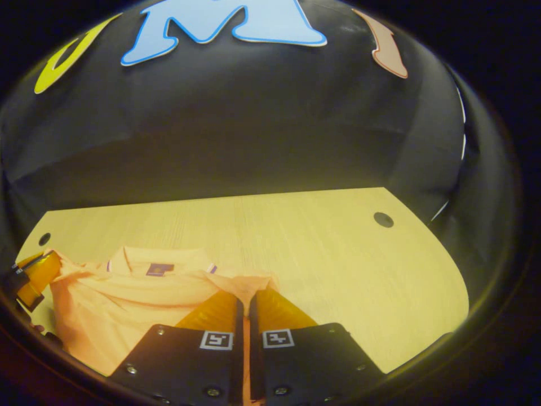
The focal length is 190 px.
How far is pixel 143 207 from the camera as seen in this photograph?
1.023ft

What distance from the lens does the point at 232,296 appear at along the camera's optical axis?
0.117 metres

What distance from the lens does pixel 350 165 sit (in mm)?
386

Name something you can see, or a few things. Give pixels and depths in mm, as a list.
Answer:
- collar (159, 259): 215 mm

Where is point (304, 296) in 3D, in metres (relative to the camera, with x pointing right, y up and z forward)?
(0.048, -0.134, 0.199)

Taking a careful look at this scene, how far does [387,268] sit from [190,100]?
1.459ft

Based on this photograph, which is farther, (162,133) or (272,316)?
(162,133)

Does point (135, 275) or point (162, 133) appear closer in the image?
point (135, 275)

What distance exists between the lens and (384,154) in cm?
38.5

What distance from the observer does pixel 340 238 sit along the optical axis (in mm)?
293

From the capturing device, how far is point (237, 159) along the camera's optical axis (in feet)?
1.033

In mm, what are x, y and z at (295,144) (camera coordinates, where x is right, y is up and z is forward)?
(49, 124, 321)

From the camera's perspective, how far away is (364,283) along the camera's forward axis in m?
0.216

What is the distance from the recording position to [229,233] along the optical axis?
28.4 cm

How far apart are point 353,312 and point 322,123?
13.80 inches

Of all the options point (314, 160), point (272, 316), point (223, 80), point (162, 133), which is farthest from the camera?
point (314, 160)

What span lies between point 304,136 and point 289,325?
32.3cm

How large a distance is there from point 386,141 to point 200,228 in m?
0.475
